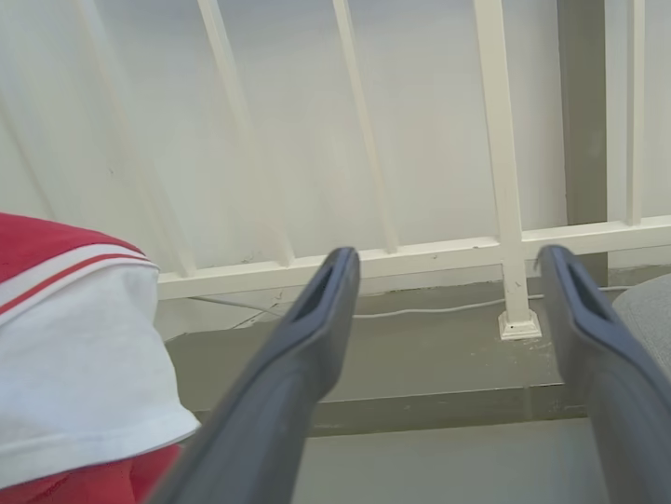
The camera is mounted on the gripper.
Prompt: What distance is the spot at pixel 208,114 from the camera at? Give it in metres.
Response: I'd estimate 1.034m.

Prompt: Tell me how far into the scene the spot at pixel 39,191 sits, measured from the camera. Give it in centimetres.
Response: Approximately 92.6cm.

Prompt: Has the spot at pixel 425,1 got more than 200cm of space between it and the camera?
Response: No

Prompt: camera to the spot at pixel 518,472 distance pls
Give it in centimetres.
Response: 63.4cm, roughly.

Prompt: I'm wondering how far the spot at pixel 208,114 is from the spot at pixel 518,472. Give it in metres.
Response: Around 0.908m, point to point.

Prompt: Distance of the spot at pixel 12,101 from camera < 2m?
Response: Yes

